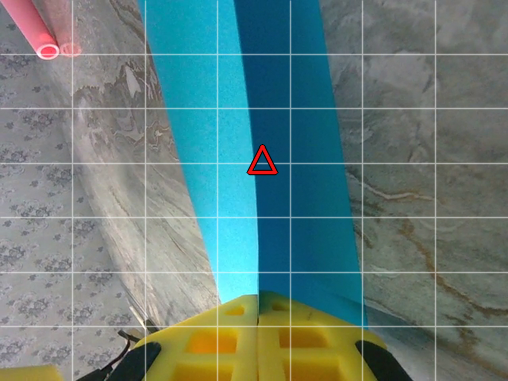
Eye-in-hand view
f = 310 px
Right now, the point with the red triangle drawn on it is 4.5 cm from the gripper tips.
